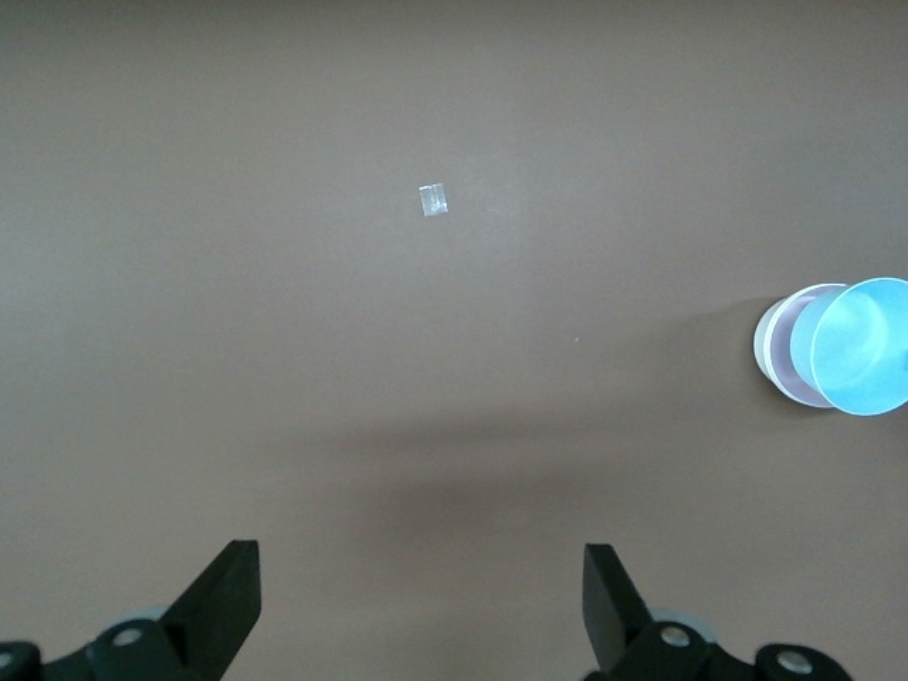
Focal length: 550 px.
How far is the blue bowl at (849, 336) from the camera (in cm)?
49.3
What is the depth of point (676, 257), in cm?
54.8
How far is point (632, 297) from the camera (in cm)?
55.4
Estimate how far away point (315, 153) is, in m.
0.54
